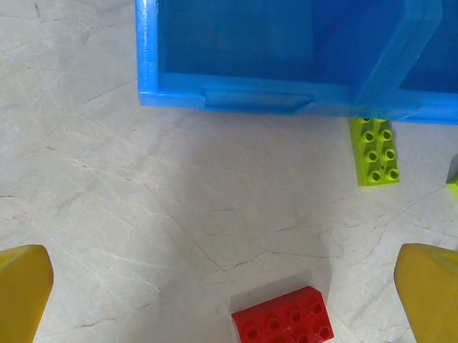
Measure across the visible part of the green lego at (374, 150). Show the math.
True span ~ 3.2 cm
Edge pixels: (354, 154), (393, 148)
Span in the image = sqrt((393 - 354)**2 + (154 - 148)**2) = 39 px
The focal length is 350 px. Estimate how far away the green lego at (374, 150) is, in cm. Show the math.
Distance from the camera = focal length * true span / span in the image = 350 * 3.2 / 39 = 28.7 cm
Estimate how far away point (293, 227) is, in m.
0.264
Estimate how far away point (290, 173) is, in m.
0.271
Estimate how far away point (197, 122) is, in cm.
26.6
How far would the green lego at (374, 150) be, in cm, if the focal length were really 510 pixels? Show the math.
Distance from the camera = focal length * true span / span in the image = 510 * 3.2 / 39 = 41.8 cm
